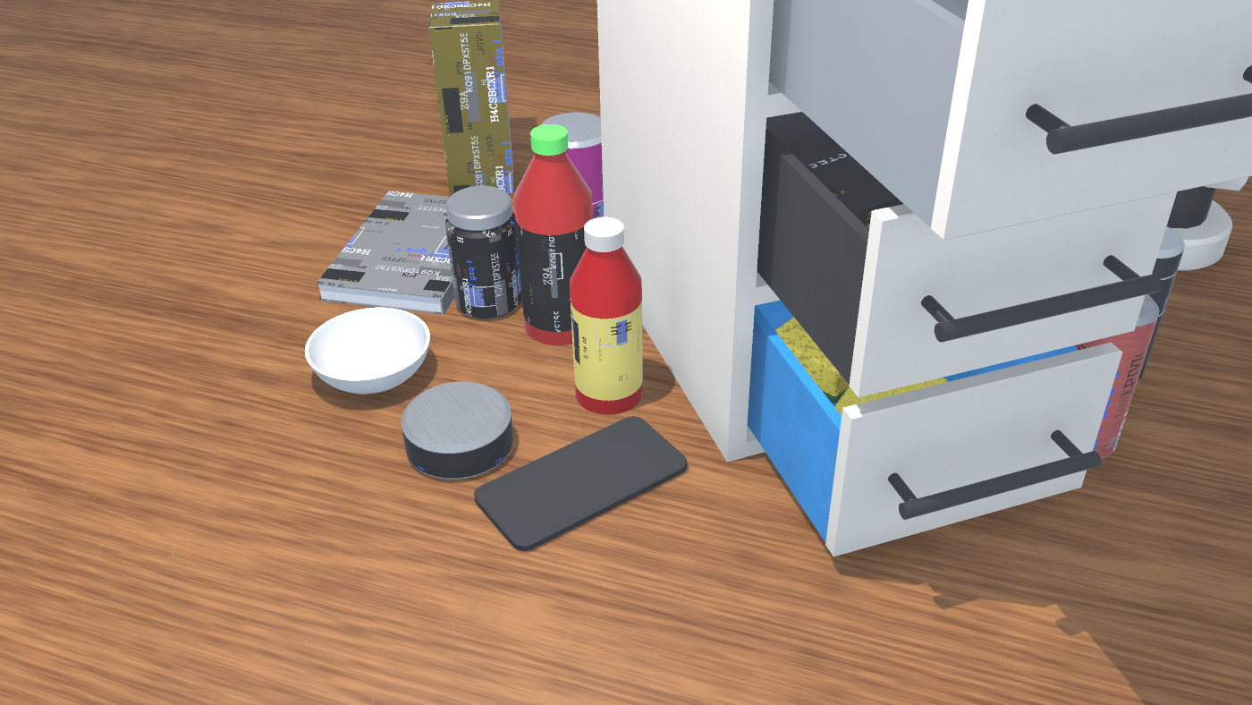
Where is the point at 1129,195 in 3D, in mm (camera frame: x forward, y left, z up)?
(589, -261, 81)

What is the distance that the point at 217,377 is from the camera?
3.218 ft

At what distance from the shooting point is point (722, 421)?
2.873 ft

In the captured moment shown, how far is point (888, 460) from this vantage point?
0.741 m

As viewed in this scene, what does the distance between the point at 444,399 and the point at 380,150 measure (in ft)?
1.714

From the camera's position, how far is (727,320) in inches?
32.17

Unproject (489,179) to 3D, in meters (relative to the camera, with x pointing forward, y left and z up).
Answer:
(1.219, 0.146, 0.185)

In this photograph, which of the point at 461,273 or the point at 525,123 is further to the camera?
the point at 525,123

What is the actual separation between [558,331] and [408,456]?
0.188m

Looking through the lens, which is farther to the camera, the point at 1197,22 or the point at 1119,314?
the point at 1119,314

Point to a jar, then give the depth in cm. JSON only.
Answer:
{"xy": [483, 251], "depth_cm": 99.5}

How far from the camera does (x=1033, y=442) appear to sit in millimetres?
781

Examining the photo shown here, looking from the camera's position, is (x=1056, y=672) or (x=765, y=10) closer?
(x=765, y=10)

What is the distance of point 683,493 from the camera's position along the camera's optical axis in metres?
0.857

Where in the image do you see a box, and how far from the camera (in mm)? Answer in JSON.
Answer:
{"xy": [472, 94], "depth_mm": 1160}

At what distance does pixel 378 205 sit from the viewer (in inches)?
46.39

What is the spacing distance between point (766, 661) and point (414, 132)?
33.36 inches

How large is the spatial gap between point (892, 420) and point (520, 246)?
381 mm

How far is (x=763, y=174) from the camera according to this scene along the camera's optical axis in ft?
2.506
